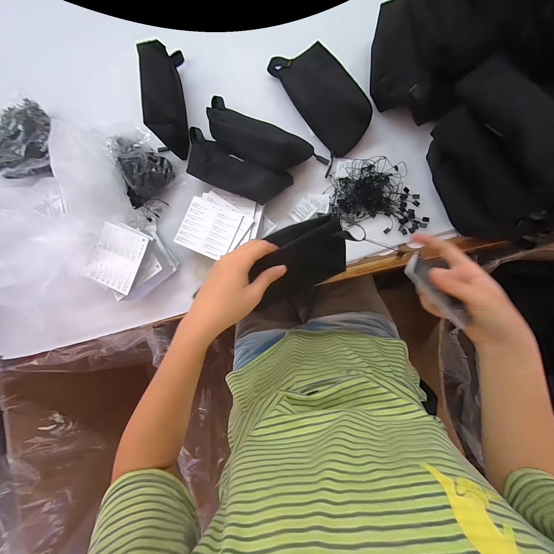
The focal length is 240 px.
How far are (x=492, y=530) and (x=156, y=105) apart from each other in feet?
2.064

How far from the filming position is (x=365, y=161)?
1.341ft

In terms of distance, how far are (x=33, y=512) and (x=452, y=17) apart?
1336 millimetres

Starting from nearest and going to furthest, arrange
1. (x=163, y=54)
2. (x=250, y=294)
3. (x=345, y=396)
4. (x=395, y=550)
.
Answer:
1. (x=395, y=550)
2. (x=250, y=294)
3. (x=345, y=396)
4. (x=163, y=54)

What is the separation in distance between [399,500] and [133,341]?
2.320 feet

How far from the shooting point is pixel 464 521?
0.167 meters

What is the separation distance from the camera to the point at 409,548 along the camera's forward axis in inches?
6.38

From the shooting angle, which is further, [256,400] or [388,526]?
[256,400]

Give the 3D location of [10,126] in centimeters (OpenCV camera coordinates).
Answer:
(-52.9, -29.9, 47.2)

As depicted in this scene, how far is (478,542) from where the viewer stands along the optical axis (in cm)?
15.6

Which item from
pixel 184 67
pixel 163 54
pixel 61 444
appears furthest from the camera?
pixel 61 444

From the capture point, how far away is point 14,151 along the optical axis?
0.459 meters

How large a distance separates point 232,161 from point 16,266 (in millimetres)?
406

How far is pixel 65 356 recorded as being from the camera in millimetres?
680

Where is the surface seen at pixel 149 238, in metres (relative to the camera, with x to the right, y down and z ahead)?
(-0.213, -0.064, 0.398)

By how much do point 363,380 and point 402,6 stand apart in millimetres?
567

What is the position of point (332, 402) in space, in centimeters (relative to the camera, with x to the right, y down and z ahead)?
(7.2, 16.2, 30.7)

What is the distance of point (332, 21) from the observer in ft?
1.412

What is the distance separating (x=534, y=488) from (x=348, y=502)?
0.200 m

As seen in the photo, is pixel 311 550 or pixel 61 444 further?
pixel 61 444

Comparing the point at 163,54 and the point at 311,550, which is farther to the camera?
the point at 163,54

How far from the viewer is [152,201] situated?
446 millimetres

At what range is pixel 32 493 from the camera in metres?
0.636
